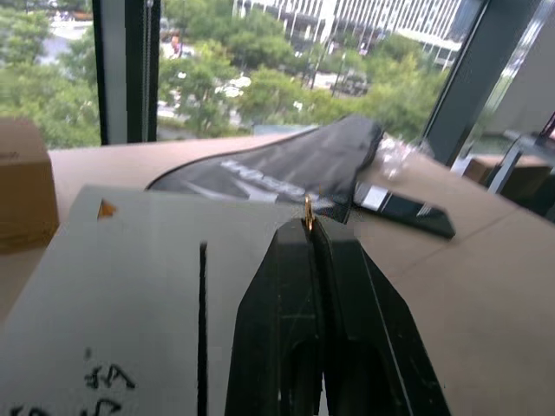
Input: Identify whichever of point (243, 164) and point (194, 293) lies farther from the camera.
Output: point (243, 164)
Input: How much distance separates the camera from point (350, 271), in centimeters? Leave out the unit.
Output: 7.0
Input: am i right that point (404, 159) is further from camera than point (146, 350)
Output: yes
